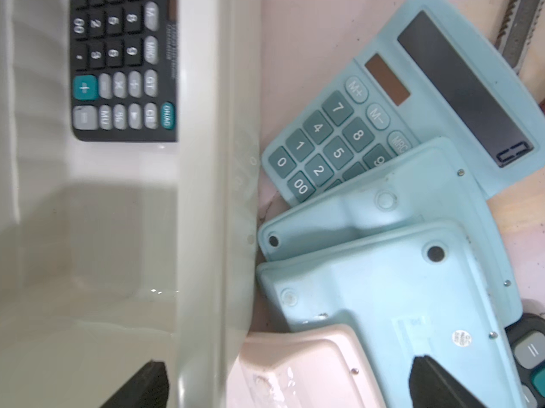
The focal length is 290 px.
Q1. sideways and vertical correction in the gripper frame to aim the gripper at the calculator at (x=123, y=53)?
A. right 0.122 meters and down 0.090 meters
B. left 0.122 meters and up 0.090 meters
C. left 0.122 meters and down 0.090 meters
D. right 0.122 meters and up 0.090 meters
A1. B

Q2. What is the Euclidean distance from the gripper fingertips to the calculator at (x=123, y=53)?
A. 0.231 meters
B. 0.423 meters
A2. A

